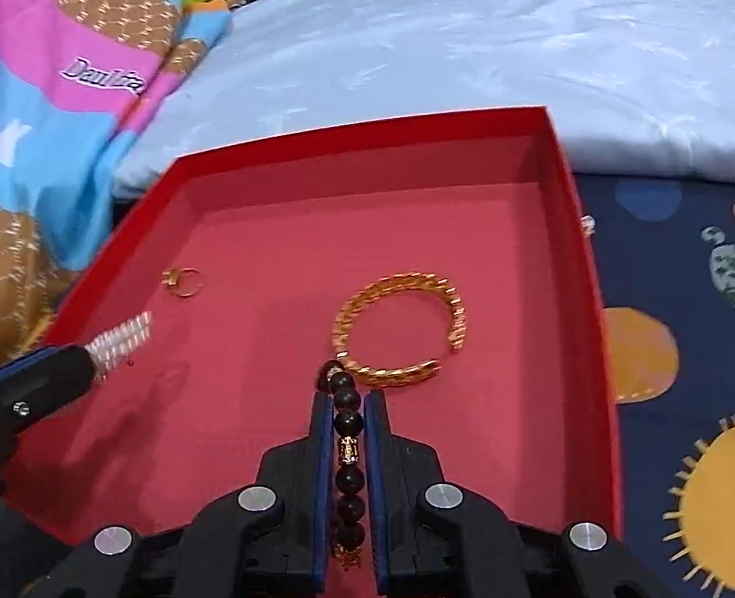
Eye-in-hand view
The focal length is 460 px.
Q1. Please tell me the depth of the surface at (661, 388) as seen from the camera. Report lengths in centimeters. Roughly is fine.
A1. 15 cm

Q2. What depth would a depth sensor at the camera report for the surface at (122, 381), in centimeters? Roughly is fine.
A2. 22 cm

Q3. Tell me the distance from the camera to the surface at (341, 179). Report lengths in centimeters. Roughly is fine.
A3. 28 cm

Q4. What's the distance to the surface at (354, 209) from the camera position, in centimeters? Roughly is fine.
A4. 27 cm

